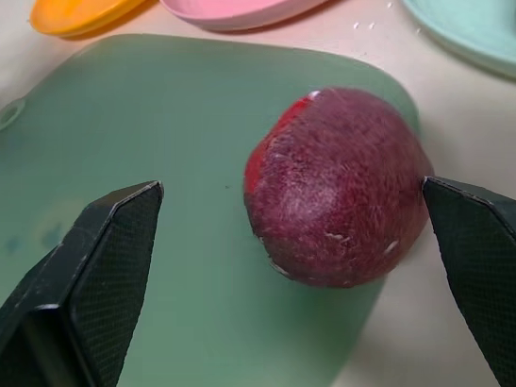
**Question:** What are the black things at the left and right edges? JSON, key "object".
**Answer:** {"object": "gripper fingers"}

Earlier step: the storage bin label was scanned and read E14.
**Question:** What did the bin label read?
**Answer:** The bin label read E14.

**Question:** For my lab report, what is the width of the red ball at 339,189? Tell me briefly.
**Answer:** Close to 5 centimeters.

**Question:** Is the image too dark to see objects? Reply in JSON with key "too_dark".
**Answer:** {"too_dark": false}

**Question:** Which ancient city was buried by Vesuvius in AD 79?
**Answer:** Pompeii

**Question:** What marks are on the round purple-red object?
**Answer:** Its dark surface is mottled, with small pale specks and marks.

